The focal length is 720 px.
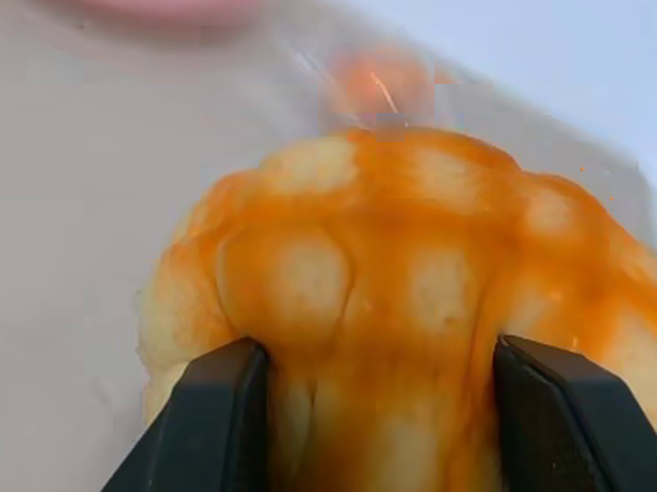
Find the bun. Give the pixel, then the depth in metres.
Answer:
(409, 308), 0.091 metres

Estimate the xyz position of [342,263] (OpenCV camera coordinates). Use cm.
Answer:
(0.2, 0.2, 9.4)

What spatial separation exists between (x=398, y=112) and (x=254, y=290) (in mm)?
370

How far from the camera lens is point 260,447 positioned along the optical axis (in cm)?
8.2

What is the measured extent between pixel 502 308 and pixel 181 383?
0.140ft

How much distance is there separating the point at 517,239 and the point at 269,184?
0.036m

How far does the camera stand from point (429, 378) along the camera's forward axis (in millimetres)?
88

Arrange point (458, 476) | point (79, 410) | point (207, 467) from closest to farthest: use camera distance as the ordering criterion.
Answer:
1. point (207, 467)
2. point (458, 476)
3. point (79, 410)

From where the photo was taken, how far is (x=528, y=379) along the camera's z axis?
3.20 inches

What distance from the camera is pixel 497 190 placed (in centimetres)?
10.6

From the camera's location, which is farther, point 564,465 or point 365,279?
point 365,279

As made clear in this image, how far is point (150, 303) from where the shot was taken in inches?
4.25

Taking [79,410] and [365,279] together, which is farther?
[79,410]

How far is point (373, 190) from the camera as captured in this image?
0.101 metres

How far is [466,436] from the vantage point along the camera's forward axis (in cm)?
8.8

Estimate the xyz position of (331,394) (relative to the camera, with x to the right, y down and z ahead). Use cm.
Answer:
(0.0, 1.8, 8.9)

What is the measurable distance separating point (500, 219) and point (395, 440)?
0.035 metres

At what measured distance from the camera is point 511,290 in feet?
0.313
